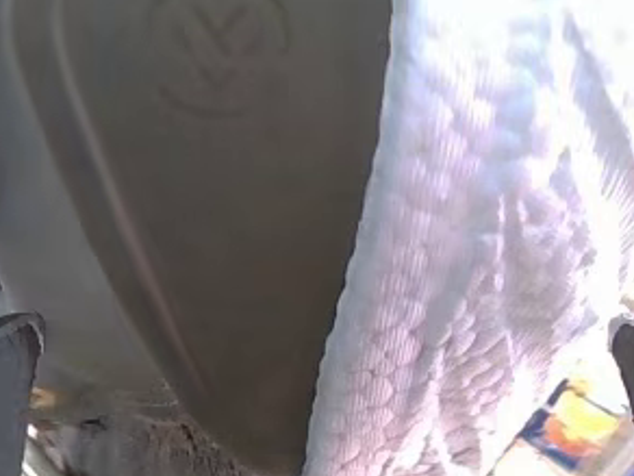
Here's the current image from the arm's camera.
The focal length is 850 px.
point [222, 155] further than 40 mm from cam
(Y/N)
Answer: Y.
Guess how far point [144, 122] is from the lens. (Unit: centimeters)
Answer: The depth is 8.8 cm.
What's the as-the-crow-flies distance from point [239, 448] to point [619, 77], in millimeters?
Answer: 65 mm or so.
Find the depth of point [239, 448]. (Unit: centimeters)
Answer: Point [239, 448] sits about 11.2 cm away.
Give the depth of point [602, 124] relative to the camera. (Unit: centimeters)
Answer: It's about 9.4 cm away.
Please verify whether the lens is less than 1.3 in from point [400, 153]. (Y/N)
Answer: N.
